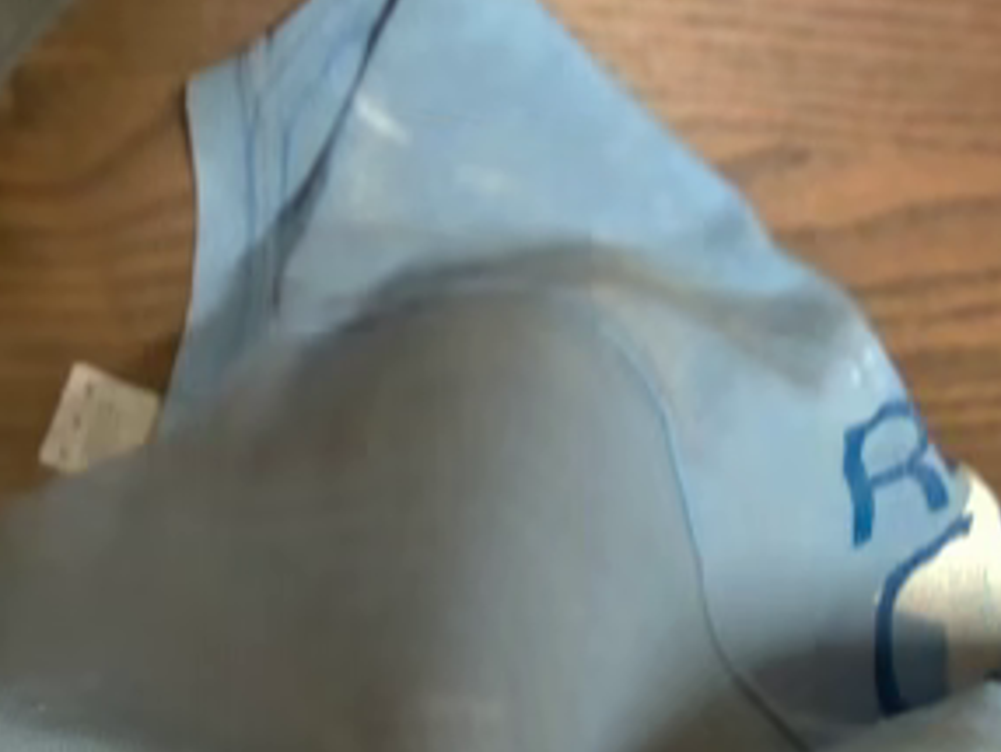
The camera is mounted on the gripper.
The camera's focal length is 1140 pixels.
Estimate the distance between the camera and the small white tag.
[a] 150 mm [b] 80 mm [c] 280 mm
[c]
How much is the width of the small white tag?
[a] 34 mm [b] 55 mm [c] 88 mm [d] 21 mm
[d]
